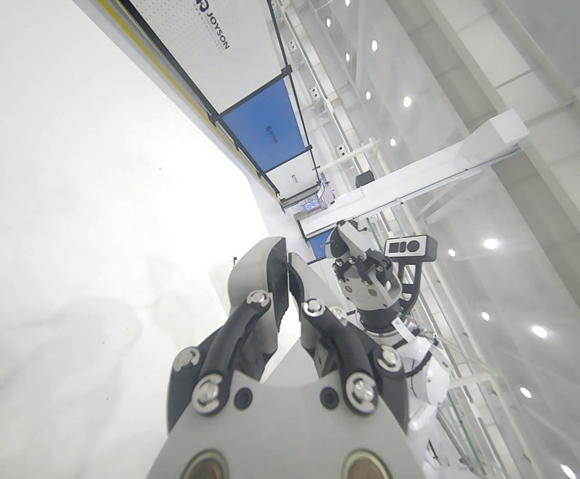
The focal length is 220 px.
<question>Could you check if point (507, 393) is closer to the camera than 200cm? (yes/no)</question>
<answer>No.</answer>
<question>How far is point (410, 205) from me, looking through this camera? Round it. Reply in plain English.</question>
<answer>Measured from the camera, point (410, 205) is 429cm away.</answer>
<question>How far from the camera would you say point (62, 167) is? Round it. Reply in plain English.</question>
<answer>The camera is separated from point (62, 167) by 18cm.</answer>
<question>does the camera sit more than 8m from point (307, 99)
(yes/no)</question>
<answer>No.</answer>
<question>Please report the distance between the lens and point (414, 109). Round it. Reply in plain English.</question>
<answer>Looking through the camera, point (414, 109) is about 315cm away.</answer>
